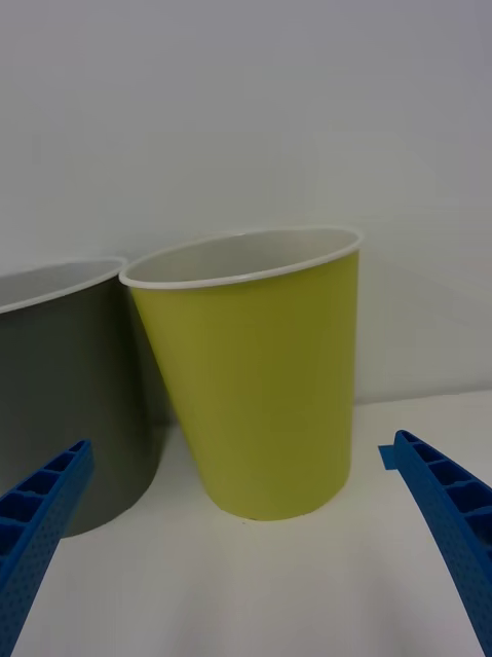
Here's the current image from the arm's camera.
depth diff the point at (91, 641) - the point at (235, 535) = -68 mm
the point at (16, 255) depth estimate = 453 mm
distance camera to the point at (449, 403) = 484 mm
